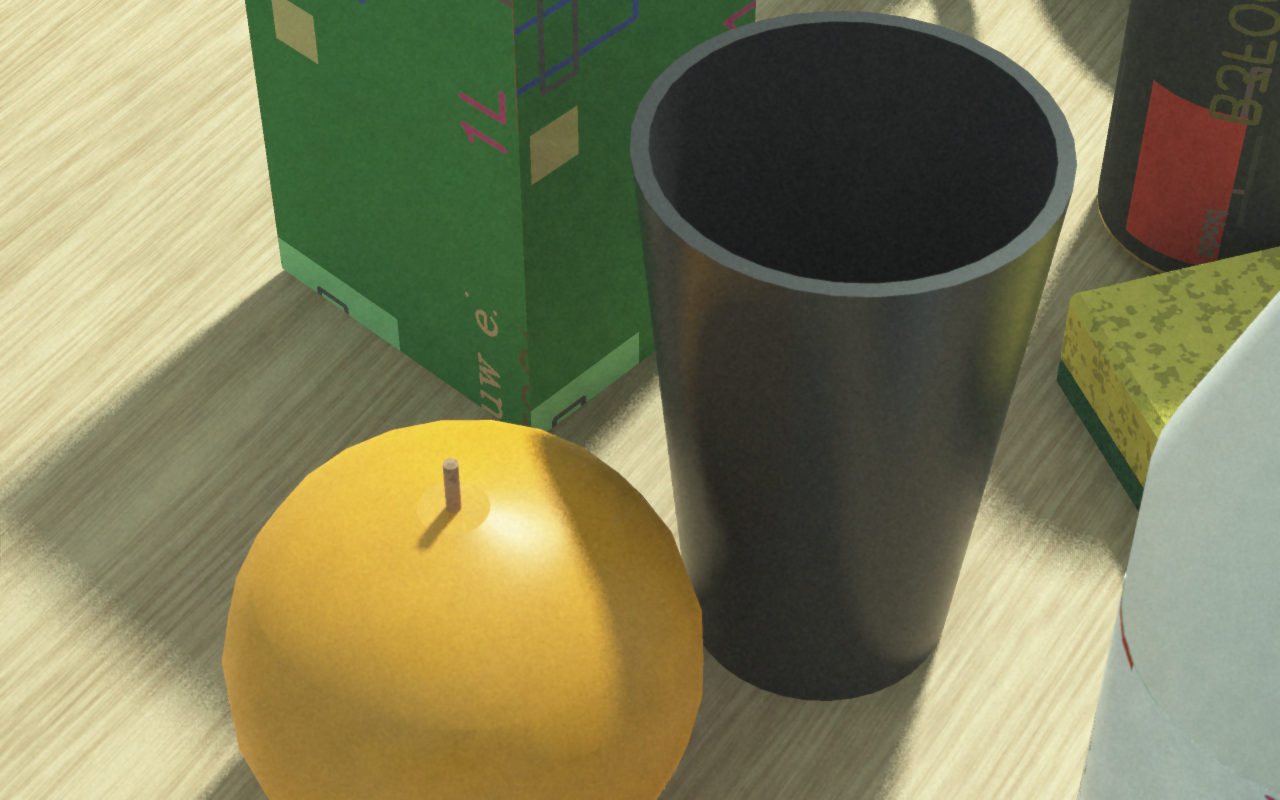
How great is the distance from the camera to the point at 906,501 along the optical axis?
417 mm

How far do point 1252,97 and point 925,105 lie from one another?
10.3cm

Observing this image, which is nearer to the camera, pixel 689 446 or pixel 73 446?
pixel 689 446

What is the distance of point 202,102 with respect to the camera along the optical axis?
1.926ft

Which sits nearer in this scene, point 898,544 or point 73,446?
point 898,544

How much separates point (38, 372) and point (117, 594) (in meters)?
0.066

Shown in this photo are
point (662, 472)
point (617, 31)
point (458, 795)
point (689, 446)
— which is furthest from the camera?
point (662, 472)

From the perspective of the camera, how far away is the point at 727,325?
1.277 ft

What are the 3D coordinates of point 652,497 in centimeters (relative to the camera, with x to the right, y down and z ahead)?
(0.3, 2.0, 49.8)

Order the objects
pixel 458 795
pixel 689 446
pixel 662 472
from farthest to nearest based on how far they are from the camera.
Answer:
pixel 662 472, pixel 689 446, pixel 458 795

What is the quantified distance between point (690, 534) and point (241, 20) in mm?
228

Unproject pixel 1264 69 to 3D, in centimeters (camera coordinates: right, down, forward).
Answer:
(12.5, -6.6, 49.3)

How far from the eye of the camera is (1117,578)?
0.483m

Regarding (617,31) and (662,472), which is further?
(662,472)

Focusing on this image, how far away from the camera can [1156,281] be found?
50.6 cm

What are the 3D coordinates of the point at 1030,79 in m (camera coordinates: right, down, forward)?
(0.065, -0.053, 0.411)

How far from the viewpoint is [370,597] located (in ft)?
1.269

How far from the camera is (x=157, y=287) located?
1.777 ft

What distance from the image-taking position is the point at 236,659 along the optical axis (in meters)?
0.403

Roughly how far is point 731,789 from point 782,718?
0.019 meters

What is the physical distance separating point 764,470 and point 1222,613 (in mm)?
126

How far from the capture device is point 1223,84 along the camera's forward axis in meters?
0.499

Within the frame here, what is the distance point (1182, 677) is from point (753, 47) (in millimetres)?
154
